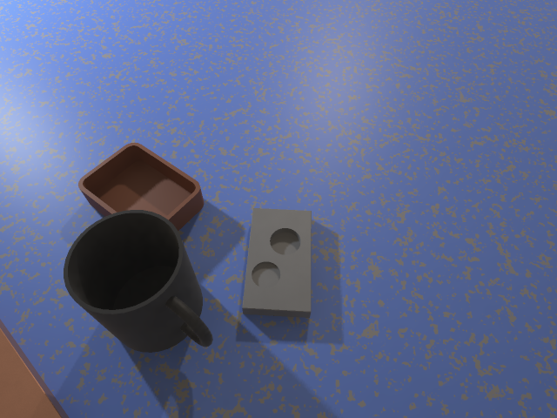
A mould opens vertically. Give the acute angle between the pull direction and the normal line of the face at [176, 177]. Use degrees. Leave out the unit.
88
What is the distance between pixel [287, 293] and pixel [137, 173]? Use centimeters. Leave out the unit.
24.0
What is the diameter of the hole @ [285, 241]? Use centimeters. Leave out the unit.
3.2
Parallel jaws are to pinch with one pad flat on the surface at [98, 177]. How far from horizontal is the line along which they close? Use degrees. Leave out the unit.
0
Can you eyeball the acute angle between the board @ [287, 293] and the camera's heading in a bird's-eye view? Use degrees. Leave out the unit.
2
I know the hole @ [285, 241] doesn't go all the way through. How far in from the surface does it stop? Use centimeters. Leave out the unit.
0.8
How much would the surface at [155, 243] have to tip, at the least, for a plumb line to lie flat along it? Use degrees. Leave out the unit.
0
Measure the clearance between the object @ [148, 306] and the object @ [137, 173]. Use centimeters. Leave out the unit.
2.0
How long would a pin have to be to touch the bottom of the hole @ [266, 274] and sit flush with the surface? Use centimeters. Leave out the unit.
0.4
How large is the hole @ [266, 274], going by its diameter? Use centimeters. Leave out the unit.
2.8
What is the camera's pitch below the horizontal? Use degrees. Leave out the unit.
55
